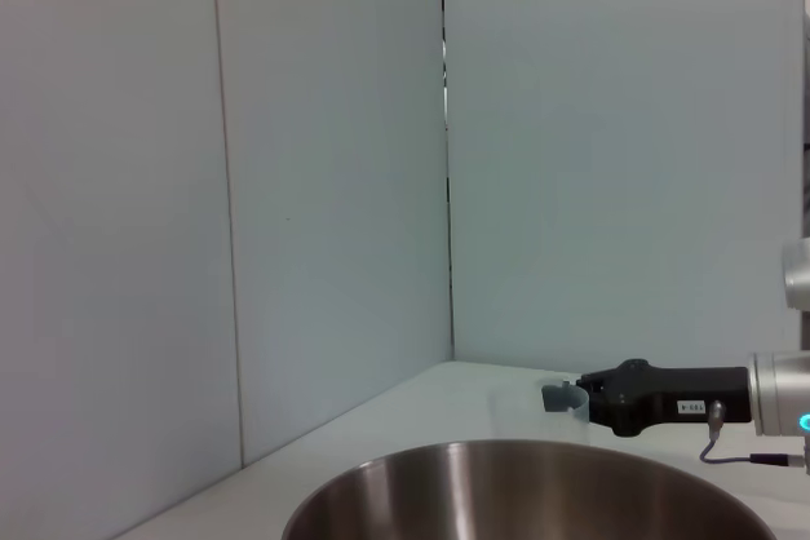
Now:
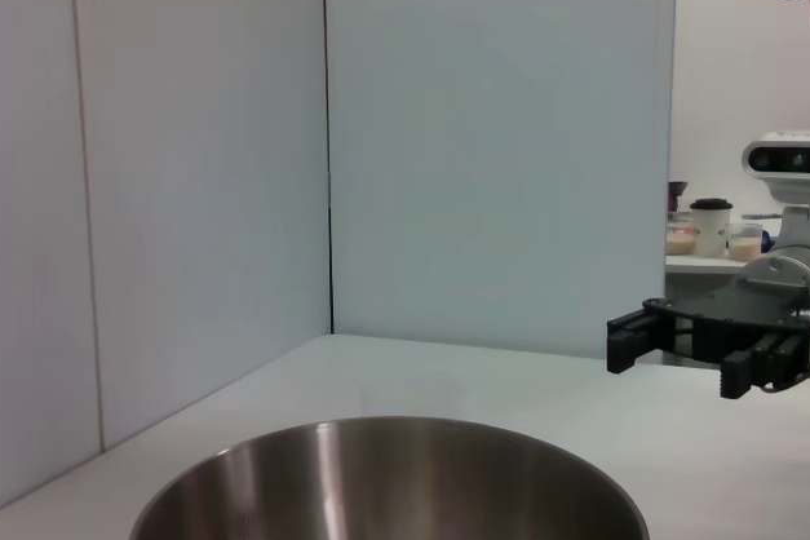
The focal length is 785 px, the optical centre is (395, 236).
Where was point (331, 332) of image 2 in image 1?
[451, 358]
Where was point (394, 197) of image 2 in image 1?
[513, 223]
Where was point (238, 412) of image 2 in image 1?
[366, 432]
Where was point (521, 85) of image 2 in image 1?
[642, 111]
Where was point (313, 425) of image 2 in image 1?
[444, 445]
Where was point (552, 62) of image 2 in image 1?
[674, 86]
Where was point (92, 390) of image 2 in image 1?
[235, 408]
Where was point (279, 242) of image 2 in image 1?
[402, 269]
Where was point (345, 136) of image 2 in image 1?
[464, 165]
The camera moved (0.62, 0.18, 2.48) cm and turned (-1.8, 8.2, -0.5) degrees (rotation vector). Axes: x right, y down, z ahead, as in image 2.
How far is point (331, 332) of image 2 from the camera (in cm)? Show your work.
Same point in image 1: (451, 358)
Lens distortion: small
With the camera's turn undone = (451, 358) rotated by (1.8, -8.2, 0.5) degrees = (337, 333)
Disparity in x = 337 - 331 = 6 px, too small to triangulate
Depth ≈ 99.4 cm
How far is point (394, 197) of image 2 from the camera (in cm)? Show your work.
Same point in image 1: (513, 223)
Lens distortion: small
With the camera's turn undone = (513, 223) rotated by (1.8, -8.2, 0.5) degrees = (400, 199)
Disparity in x = 400 - 394 = 6 px, too small to triangulate
Depth ≈ 93.7 cm
